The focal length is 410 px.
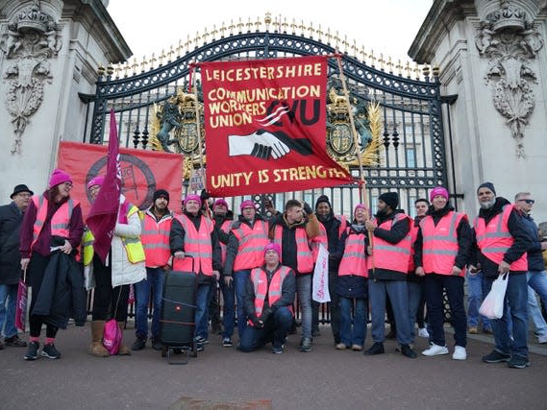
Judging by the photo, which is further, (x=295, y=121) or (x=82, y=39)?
(x=82, y=39)

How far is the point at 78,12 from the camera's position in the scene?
8728mm

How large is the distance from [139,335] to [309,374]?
7.71 ft

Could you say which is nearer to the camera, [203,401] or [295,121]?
[203,401]

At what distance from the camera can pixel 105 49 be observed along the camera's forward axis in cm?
996

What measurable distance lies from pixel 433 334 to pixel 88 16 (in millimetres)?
9163

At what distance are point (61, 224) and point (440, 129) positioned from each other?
776 centimetres

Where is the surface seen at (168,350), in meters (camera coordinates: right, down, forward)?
(-1.15, 1.60, 4.47)

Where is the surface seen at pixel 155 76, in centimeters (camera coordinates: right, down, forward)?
(-268, -292, 923)

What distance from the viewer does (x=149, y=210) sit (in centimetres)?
551

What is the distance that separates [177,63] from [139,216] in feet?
17.3

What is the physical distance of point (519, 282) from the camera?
14.9ft

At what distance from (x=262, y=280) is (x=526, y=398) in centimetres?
296

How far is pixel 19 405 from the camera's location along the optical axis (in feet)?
9.42

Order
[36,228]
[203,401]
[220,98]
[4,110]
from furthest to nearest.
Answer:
[4,110] > [220,98] > [36,228] > [203,401]

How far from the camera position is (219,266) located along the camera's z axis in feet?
18.1

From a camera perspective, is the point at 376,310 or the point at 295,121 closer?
the point at 376,310

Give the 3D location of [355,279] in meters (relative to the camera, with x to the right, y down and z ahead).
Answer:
(1.08, 0.99, 5.45)

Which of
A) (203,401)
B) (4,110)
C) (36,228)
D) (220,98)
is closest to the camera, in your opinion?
(203,401)

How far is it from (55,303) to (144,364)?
1.12 m

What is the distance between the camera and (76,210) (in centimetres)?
448

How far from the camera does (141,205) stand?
308 inches

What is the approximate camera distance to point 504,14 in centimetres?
834
